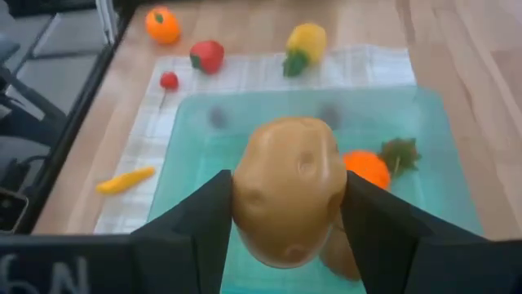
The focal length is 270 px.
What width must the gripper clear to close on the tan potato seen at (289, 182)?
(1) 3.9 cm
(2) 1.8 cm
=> 1
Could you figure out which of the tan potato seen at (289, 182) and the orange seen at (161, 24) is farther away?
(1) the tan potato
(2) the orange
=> 2
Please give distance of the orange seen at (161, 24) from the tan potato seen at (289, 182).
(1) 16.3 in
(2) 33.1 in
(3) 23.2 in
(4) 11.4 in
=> 1
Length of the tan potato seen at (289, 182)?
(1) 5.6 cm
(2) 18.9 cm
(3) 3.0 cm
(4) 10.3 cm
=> 1
